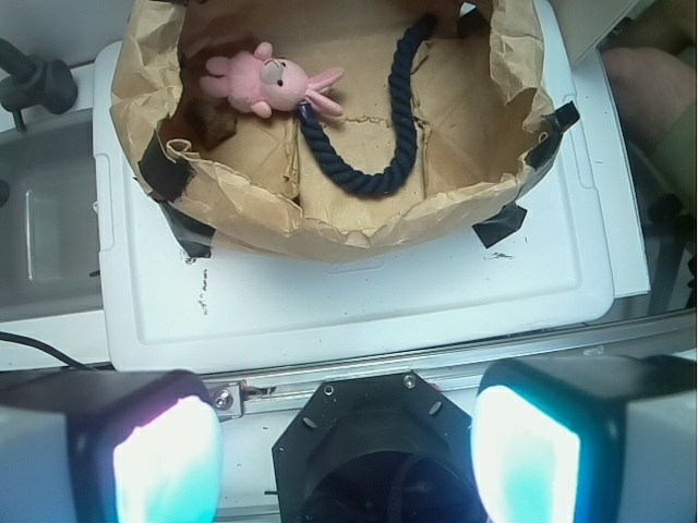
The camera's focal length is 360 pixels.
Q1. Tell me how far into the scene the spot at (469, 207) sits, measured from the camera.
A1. 16.4 centimeters or so.

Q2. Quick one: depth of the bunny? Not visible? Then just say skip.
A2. The bunny sits about 26.2 centimeters away.

